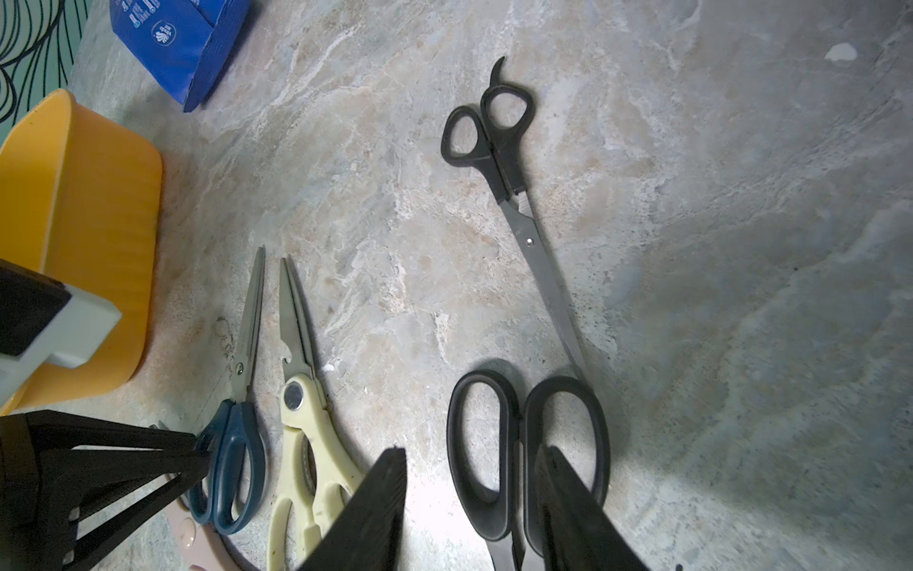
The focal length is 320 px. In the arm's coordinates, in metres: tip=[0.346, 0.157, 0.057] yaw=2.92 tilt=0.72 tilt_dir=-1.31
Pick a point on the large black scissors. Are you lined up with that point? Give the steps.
Large black scissors: at (518, 425)
Where the gripper would land if lowered vertically: (508, 424)
Error right in the image ≈ 0.004 m
Error up in the image ≈ 0.000 m
Image right, in the arm's axes = (cos(yaw), sin(yaw)) = (cos(2.92), sin(2.92)) = (-0.976, 0.220)
Image up, in the arm's axes = (-sin(yaw), cos(yaw)) = (-0.220, -0.976)
Move = error right × image right + error up × image up = 0.004 × (-0.976, 0.220) + 0.000 × (-0.220, -0.976) = (-0.004, 0.001) m
New position = tip + move = (0.346, 0.157) + (-0.004, 0.001) = (0.342, 0.158) m
Distance to move = √((-0.004)² + 0.001²) = 0.004 m
Lined up (within 0.02 m)? 0.004 < 0.02, so yes
